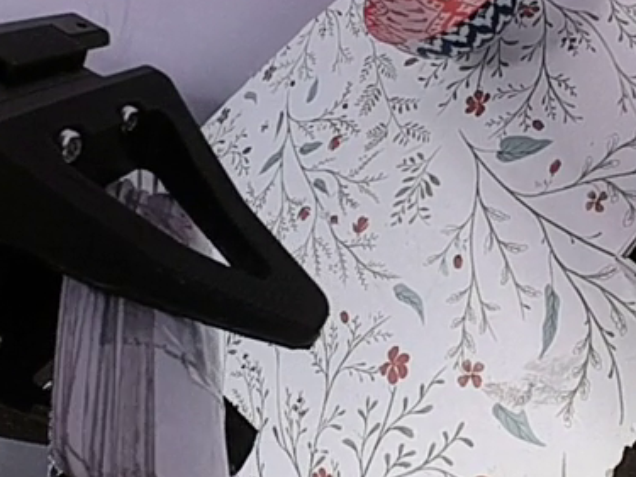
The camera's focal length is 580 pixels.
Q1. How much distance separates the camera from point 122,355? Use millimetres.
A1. 95 millimetres

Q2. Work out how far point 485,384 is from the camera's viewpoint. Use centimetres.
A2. 26.0 centimetres

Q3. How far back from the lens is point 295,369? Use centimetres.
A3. 34.9 centimetres

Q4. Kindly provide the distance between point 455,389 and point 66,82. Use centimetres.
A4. 22.3 centimetres

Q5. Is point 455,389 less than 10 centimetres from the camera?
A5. nope

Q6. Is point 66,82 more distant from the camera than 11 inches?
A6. nope

